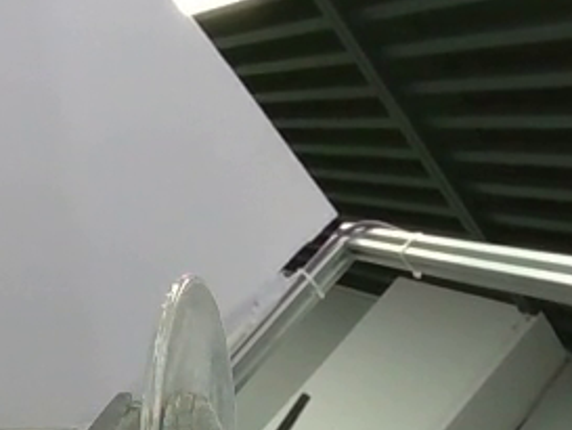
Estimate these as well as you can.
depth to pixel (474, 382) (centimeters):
339.8
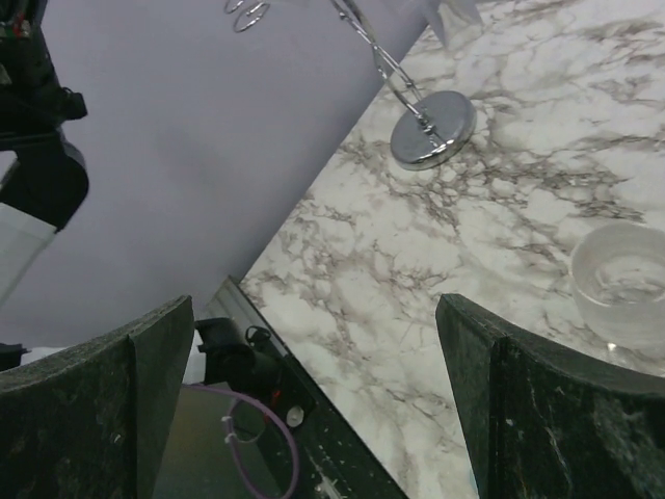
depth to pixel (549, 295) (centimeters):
43.5
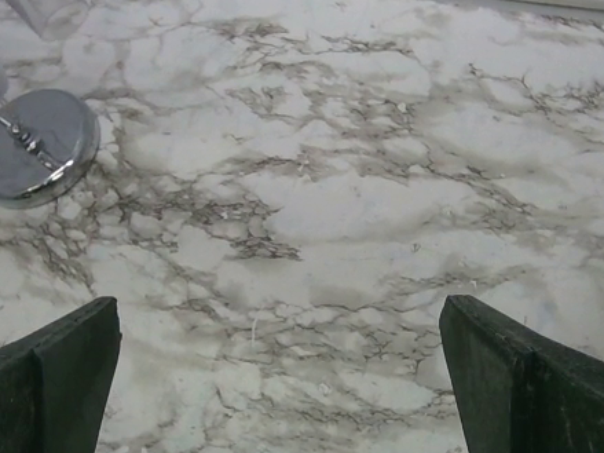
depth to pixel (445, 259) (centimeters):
46.4
